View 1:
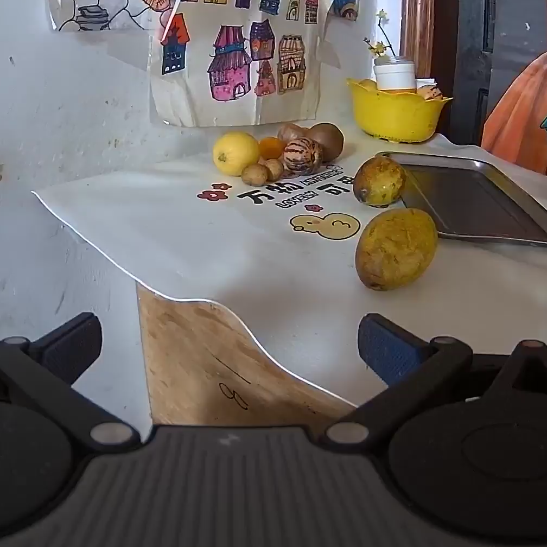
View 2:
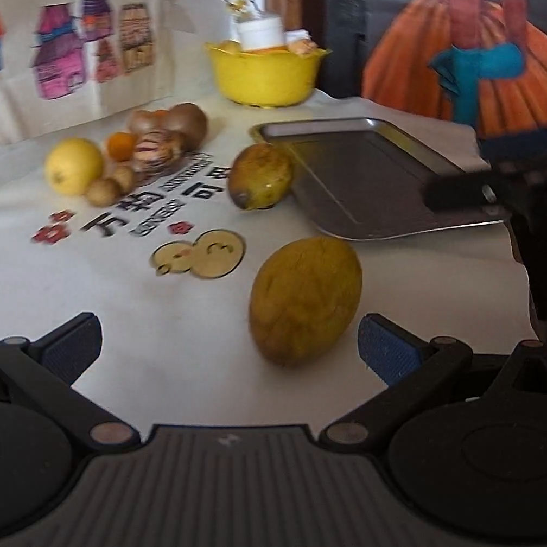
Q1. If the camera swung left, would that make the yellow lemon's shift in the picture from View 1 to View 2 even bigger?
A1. No

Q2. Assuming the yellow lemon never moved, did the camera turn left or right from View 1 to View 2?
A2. Right

